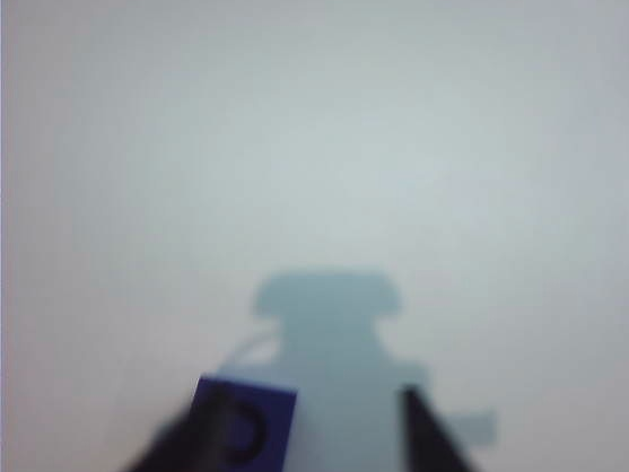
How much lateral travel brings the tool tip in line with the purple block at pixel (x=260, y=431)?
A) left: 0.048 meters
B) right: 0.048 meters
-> A
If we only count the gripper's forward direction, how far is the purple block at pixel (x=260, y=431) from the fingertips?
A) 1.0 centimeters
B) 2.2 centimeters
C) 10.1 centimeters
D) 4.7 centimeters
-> C
